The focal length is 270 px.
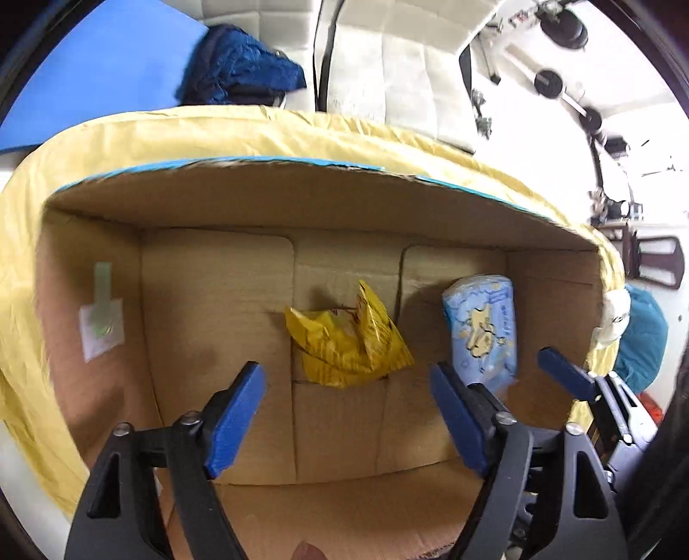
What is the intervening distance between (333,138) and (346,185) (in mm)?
154

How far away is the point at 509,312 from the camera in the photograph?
176 mm

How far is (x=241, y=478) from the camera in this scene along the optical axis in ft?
0.62

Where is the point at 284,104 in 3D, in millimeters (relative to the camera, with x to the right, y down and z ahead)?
(-131, -395, 441)

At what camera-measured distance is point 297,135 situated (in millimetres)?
192

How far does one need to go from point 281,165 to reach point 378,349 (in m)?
0.11

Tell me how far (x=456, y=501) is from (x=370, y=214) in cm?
26.0

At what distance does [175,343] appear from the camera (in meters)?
0.17

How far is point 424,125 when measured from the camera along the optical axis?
1.701 ft

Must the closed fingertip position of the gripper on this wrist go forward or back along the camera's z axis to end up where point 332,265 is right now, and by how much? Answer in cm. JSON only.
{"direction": "forward", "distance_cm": 5.6}

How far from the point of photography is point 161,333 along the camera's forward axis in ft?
0.53

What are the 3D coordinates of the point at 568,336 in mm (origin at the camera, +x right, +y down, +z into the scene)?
(176, 35, 152)

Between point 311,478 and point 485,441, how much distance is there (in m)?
0.21

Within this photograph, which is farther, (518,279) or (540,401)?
(518,279)

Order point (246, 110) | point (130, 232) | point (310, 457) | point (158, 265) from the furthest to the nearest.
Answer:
point (246, 110) → point (310, 457) → point (158, 265) → point (130, 232)

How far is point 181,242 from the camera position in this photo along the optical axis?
157 millimetres

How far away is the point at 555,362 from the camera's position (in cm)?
14.0

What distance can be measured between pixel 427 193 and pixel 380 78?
24.40 inches

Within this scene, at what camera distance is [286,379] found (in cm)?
19.1

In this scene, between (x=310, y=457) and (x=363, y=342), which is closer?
(x=363, y=342)

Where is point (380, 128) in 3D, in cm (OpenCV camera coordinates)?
(4.5, -22.1, 30.4)

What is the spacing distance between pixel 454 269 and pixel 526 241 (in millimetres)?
67

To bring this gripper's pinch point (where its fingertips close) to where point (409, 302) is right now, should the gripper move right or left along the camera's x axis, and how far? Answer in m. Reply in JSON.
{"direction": "right", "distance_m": 0.049}

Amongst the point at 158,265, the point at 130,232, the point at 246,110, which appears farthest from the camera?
the point at 246,110

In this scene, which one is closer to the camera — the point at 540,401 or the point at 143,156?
the point at 143,156

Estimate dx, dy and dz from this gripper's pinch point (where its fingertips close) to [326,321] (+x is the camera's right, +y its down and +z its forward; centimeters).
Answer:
(-1.2, -1.7, 3.0)

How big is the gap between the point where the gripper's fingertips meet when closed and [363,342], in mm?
23
